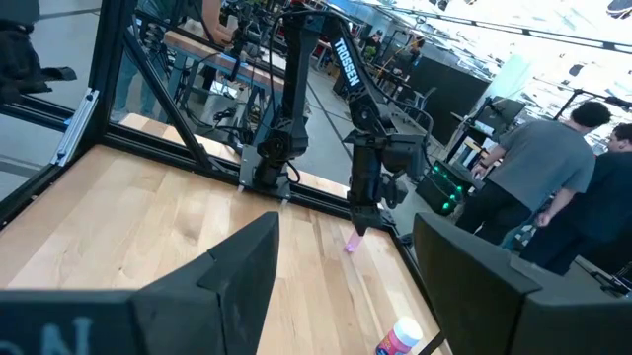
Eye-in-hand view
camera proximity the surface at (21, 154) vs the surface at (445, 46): The surface at (21, 154).
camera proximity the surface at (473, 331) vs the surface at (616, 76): The surface at (473, 331).
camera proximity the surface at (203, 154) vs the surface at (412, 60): The surface at (203, 154).
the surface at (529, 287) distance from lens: 6 centimetres.
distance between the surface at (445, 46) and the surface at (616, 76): 221 centimetres.
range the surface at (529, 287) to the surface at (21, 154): 72 centimetres.
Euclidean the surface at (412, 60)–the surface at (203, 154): 508 centimetres.
